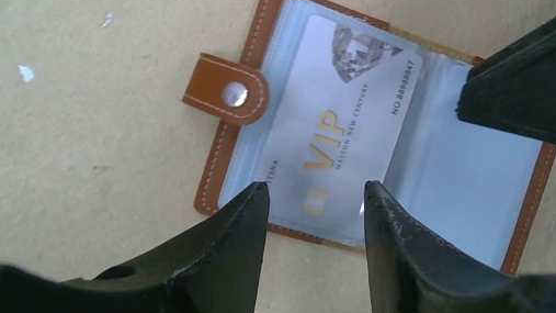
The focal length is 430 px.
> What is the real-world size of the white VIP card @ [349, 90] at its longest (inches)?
3.6 inches.
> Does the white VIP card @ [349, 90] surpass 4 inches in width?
No.
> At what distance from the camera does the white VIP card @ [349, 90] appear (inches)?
7.3 inches.
